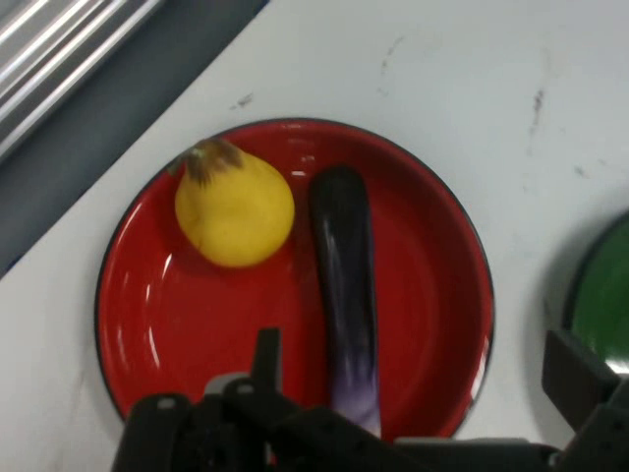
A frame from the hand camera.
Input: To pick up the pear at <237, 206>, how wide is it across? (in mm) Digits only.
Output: 75
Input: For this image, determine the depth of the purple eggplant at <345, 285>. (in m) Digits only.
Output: 0.368
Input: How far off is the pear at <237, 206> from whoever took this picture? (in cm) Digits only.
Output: 36.0
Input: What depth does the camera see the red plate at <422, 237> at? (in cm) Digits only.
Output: 39.4
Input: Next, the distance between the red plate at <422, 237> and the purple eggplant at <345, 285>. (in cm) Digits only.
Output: 6.5
